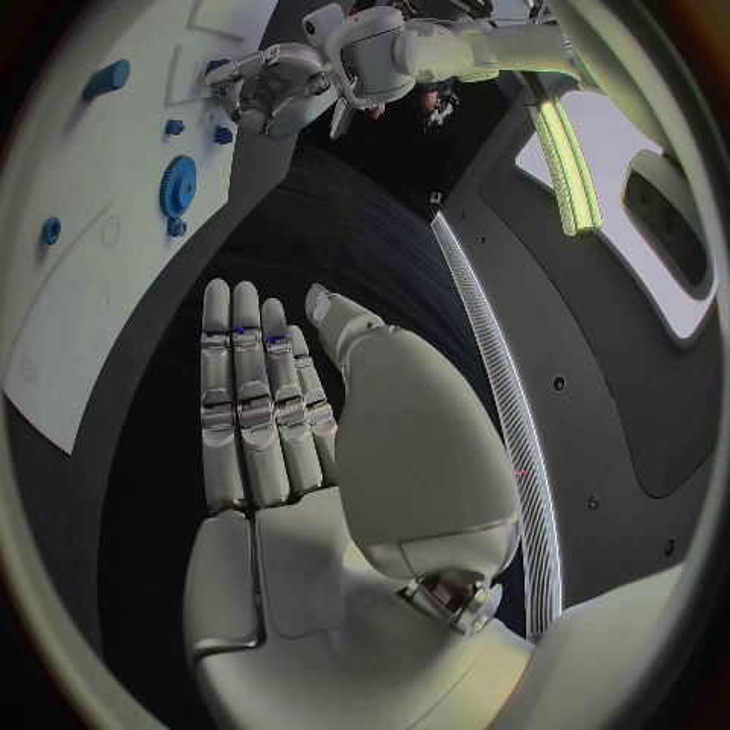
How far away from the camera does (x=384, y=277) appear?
1.095 m

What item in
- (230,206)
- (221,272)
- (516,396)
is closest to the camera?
(230,206)

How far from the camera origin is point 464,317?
5.196ft

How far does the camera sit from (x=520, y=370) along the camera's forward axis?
1.158 meters

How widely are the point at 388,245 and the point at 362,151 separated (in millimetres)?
1638

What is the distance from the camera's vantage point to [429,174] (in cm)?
224.3

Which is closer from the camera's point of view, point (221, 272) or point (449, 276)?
point (221, 272)

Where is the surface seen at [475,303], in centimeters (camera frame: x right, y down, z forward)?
(103.3, -43.6, 161.9)

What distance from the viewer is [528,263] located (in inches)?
48.12

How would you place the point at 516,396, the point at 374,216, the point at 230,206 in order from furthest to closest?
the point at 374,216 → the point at 516,396 → the point at 230,206

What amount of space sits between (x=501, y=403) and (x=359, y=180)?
2172 millimetres

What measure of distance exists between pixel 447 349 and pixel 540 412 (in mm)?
709

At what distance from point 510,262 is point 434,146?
1.689 metres

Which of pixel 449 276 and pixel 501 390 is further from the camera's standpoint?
pixel 449 276

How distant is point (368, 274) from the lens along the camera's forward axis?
102.3 cm

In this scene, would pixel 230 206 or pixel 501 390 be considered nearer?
pixel 230 206

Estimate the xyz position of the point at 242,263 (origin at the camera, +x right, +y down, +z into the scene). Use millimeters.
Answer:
(-407, -283, 617)

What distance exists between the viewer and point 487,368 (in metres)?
1.358

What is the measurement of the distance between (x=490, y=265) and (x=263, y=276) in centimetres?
186.4

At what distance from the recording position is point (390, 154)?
2.087 metres

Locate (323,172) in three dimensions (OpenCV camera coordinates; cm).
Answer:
(-31.1, -133.6, 146.6)

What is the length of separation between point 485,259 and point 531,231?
0.492 m

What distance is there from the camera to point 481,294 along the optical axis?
1585 mm
